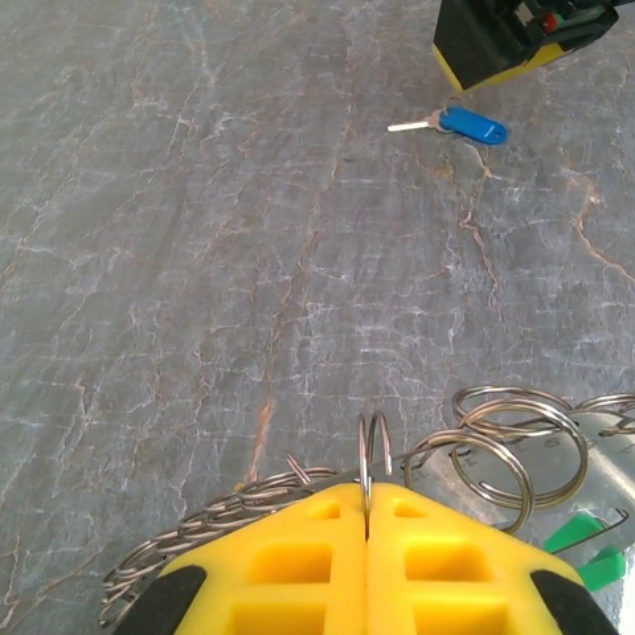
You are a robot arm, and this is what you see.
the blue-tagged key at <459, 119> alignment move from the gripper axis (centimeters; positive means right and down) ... [6.2, -4.0]
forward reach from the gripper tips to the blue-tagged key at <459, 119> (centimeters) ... 31.1
